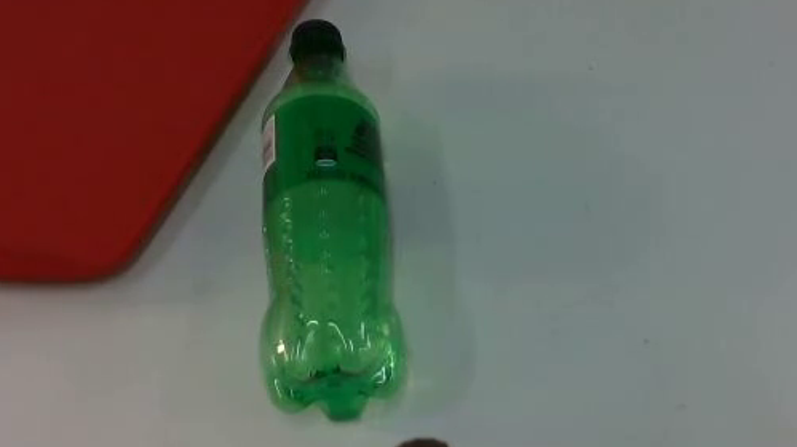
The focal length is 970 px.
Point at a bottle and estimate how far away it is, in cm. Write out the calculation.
Location: (331, 342)
Edges: (264, 220), (388, 220)
Size in pixels = 388 - 264 = 124 px
Real size ~ 5.7 cm
Distance from the camera = focal length * real size / size in pixels = 970 * 5.7 / 124 = 44.6 cm
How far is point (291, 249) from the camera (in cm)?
43.7
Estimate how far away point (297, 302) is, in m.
0.427
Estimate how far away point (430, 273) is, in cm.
48.9
